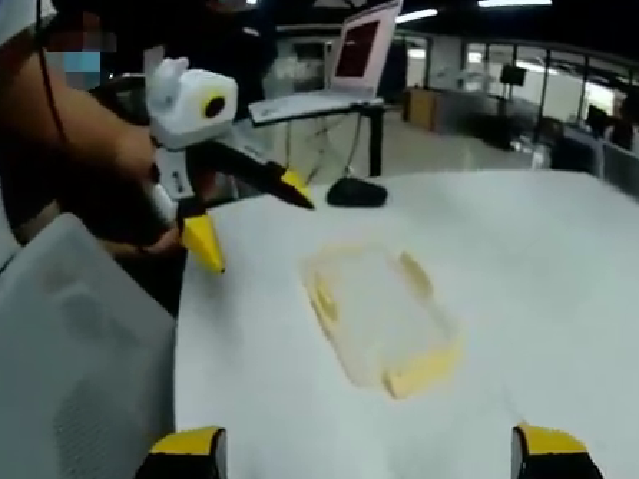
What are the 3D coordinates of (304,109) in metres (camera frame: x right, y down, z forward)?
(-0.037, -0.264, 0.578)

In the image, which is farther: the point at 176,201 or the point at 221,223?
the point at 221,223

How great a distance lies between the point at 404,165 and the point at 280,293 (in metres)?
2.977

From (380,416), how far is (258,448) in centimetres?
9.4

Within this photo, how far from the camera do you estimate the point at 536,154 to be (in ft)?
12.473

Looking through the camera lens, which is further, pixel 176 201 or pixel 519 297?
pixel 519 297

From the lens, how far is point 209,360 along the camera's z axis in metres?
0.248

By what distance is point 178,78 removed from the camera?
229 millimetres

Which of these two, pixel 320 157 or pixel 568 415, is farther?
pixel 320 157

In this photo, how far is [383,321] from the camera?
27.3cm

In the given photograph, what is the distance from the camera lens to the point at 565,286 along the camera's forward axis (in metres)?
0.289

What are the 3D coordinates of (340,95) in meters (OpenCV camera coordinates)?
(0.039, -0.355, 0.686)

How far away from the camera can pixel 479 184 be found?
0.581m

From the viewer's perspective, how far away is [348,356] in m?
0.242

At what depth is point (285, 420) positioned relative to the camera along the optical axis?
0.195 meters

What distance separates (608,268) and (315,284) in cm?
44.5

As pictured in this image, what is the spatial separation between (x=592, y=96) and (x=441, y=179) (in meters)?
5.416

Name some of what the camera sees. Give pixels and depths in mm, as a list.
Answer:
- open laptop (363, 52): 619 mm
- black computer mouse (357, 194): 482 mm
